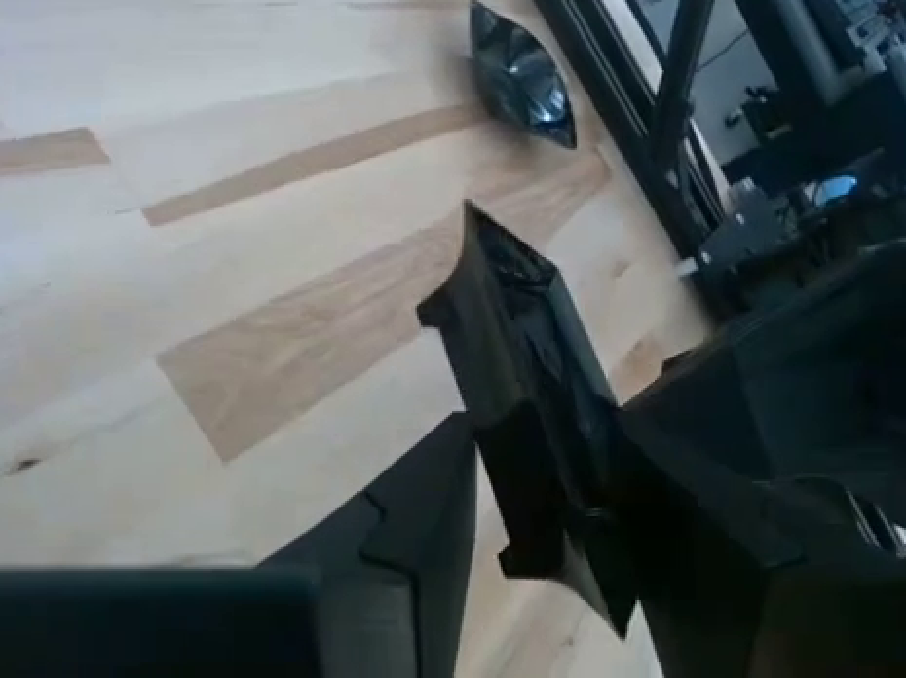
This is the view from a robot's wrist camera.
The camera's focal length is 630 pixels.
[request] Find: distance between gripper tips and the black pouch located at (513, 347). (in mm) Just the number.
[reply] 20
